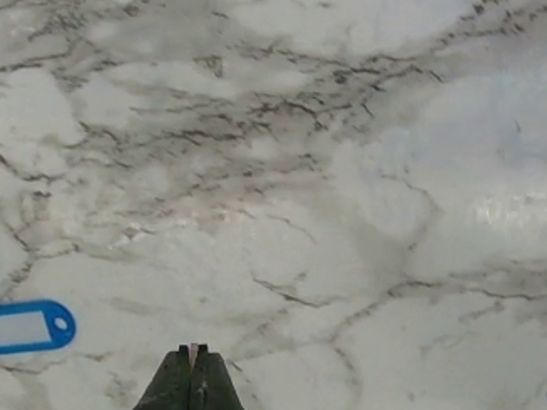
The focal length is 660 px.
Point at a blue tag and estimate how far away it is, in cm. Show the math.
Location: (5, 328)
Opposite edges: (19, 303), (24, 352)
Span in the image = sqrt((24 - 19)^2 + (352 - 303)^2) = 49 px
True span: about 2.2 cm
Distance from the camera = focal length * true span / span in the image = 660 * 2.2 / 49 = 29.6 cm
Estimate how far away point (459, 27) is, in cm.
20.0
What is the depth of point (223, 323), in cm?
26.0
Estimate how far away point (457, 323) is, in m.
0.239
